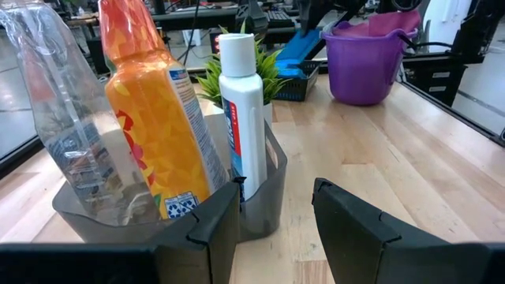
**Going by the photo, to move the magenta cloth at pixel (388, 22) to where the orange spray bottle at pixel (150, 91) is, would you go right or left?**
Left.

**In terms of the image's left and right, which way does the small white bottle at pixel (241, 83) go to reach the magenta cloth at pixel (388, 22)?**
Right.

**In this photo, which way must the magenta cloth at pixel (388, 22) travel vertically to reach the orange spray bottle at pixel (150, 91): up or down?**
Down.

**Which direction on screen, down or up, brings the magenta cloth at pixel (388, 22) to the small white bottle at pixel (241, 83)?**
Down.

**hey, quick one: if someone slid the small white bottle at pixel (241, 83) over to the magenta cloth at pixel (388, 22), would it be getting closer to the camera or farther from it?**
Farther.

**To reach where the orange spray bottle at pixel (150, 91) sits, must the magenta cloth at pixel (388, 22) move closer to the camera or farther from the camera?**
Closer.

